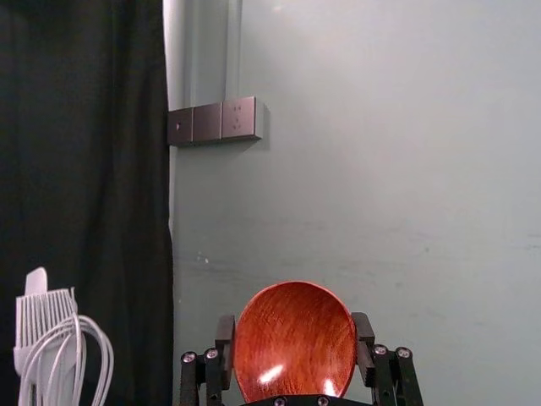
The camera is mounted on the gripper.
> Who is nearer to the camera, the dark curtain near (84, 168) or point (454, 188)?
Point (454, 188) is closer.
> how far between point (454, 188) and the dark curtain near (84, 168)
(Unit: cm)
Estimated: 76.0 cm.
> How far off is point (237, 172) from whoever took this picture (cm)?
Point (237, 172) sits about 78.7 cm away.
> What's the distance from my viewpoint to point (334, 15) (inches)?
Depth: 26.9 in.
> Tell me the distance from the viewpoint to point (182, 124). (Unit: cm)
The camera is 82.7 cm from point (182, 124).
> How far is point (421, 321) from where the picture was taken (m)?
Point (421, 321) sits about 0.588 m away.
